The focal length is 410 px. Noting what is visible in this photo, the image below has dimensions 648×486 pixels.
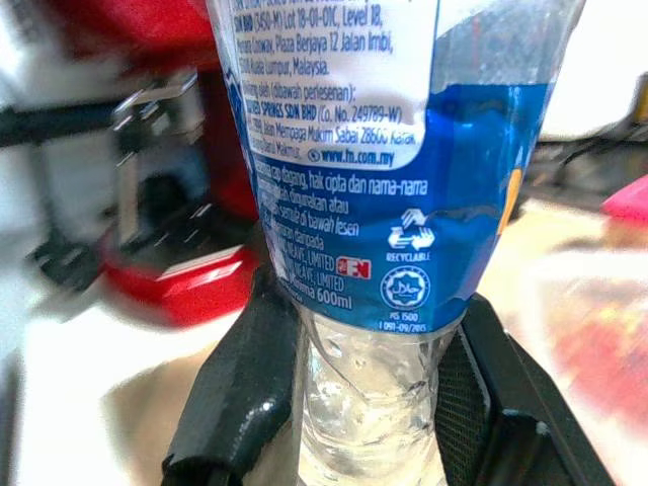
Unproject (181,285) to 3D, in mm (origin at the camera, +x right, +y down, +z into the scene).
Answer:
(-101, 28, 287)

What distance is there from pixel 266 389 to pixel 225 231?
288 millimetres

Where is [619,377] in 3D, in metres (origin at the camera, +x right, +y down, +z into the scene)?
(0.127, 0.057, 0.176)

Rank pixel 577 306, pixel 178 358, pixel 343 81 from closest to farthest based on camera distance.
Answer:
pixel 343 81, pixel 577 306, pixel 178 358

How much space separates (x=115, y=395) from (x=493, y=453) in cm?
24.3

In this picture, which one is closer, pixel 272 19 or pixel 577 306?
pixel 272 19

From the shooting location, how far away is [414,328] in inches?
2.56

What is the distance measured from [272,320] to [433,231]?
30 mm

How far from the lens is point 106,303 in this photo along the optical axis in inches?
13.08

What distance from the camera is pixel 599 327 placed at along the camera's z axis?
0.199 m

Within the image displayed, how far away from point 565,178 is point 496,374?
0.490 meters

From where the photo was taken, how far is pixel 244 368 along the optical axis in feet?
0.199

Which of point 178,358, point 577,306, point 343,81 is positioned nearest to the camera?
point 343,81

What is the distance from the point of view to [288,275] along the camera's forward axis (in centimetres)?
7.0

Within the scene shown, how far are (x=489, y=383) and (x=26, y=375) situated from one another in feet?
1.030

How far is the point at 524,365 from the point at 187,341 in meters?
0.257

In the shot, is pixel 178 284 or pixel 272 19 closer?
pixel 272 19

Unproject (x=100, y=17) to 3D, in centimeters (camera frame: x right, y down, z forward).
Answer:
(-12.3, -12.4, 22.1)

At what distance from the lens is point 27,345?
0.301 metres

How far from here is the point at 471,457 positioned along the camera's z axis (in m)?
0.065

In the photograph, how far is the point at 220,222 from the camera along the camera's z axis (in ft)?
1.135

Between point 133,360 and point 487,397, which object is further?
point 133,360

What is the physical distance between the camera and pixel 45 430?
22.6cm
